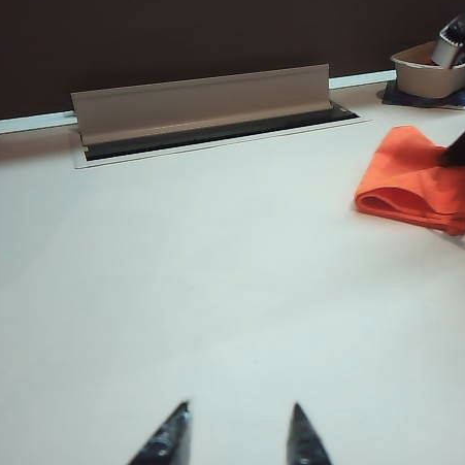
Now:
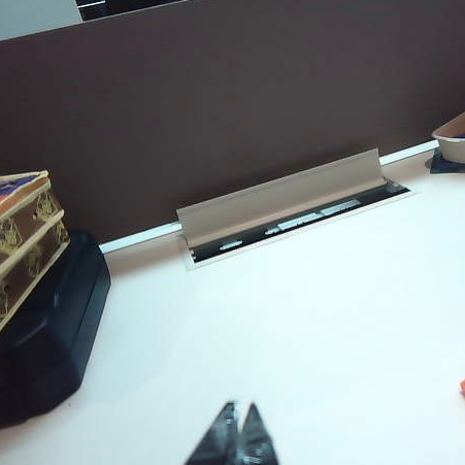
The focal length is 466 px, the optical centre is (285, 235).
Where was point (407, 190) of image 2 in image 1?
[356, 116]
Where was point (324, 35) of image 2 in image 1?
out of view
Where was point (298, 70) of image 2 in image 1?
out of view
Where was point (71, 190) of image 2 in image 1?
out of view
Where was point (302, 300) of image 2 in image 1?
[222, 216]
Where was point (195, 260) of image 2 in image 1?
[88, 158]
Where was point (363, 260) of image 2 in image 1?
[301, 181]
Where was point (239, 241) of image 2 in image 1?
[150, 145]
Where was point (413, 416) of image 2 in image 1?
[353, 363]
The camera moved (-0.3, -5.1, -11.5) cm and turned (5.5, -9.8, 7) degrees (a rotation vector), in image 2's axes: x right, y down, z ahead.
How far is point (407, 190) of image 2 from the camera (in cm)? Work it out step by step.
Same point in image 1: (356, 116)
Lens distortion: small
With the camera's turn undone = (356, 116) rotated by (-5.5, 9.8, -7) degrees = (425, 146)
Parallax in y = 146 − 190 = -44 px
Pixels from centre = 146 − 235 = -89 px
Depth = (focal length × move down − pixels from centre × move ahead) ÷ parallax = (466 × (-5.1) − (-89) × (-11.5)) ÷ (-44) = (-2376.6 − 1023.5) ÷ (-44) = -3400.1 ÷ (-44) = 77.3 cm
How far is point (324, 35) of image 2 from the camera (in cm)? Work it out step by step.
Same point in image 1: out of view, so can't triangulate
Depth by eye ≈ 74.9 cm
